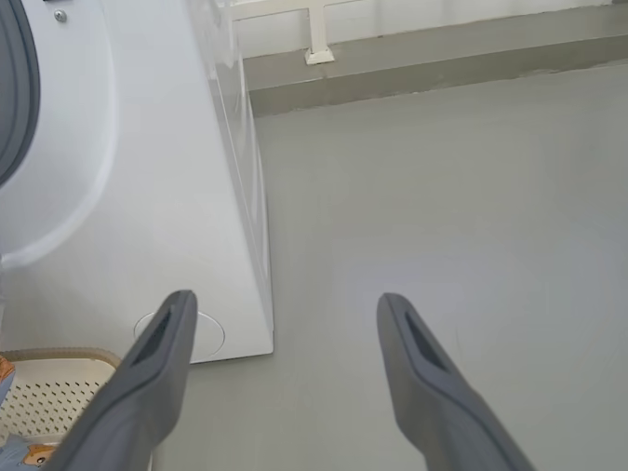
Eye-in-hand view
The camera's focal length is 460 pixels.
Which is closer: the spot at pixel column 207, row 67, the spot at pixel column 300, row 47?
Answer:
the spot at pixel column 207, row 67
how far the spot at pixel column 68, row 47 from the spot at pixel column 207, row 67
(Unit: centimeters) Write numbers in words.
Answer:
ten centimetres
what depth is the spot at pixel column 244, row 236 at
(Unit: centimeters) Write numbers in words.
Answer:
forty-four centimetres
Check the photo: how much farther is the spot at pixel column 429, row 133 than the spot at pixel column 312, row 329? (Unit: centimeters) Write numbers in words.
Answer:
thirty-six centimetres
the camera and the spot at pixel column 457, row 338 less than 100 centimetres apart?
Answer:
yes
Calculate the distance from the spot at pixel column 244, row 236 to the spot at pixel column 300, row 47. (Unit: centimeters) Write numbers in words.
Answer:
eighty-five centimetres
